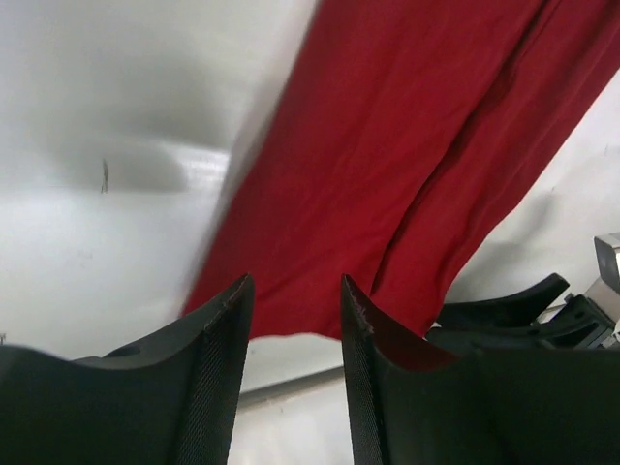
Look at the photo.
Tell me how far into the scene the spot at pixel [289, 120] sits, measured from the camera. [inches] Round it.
6
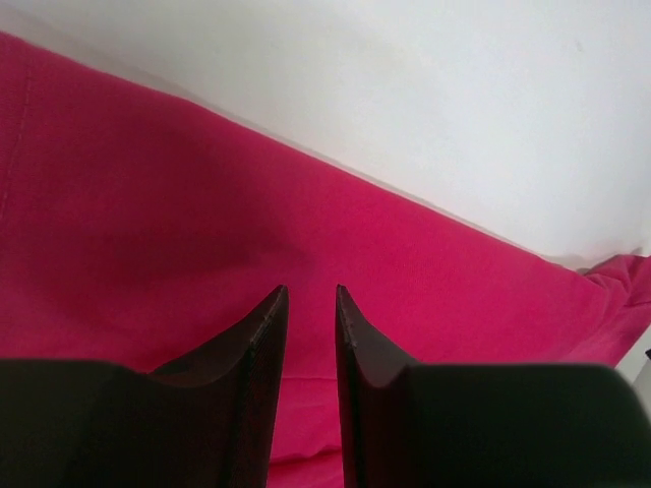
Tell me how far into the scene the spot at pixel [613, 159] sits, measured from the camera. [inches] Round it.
12
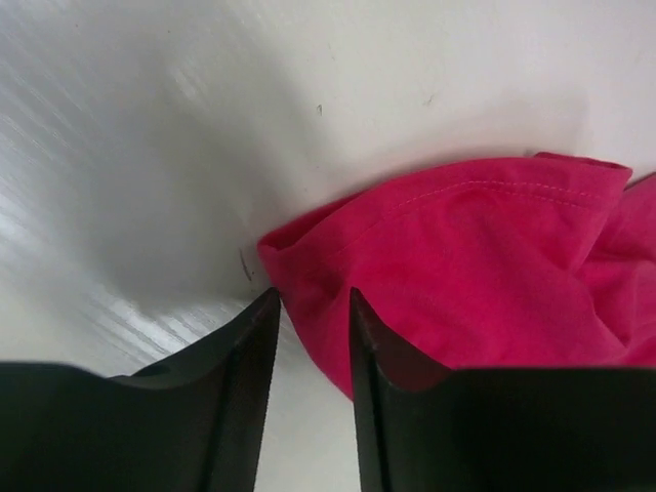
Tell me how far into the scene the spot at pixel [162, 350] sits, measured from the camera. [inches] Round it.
5
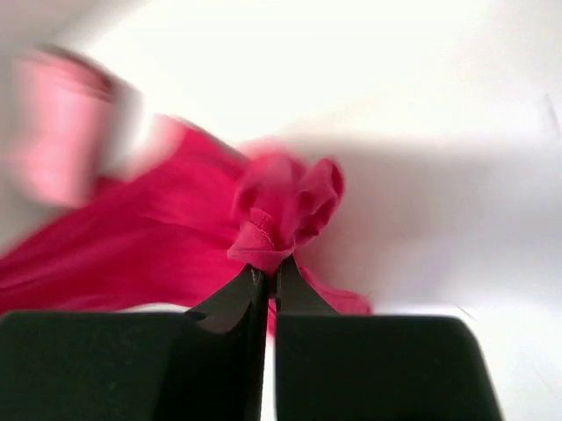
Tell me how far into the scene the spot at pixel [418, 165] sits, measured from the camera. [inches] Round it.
14
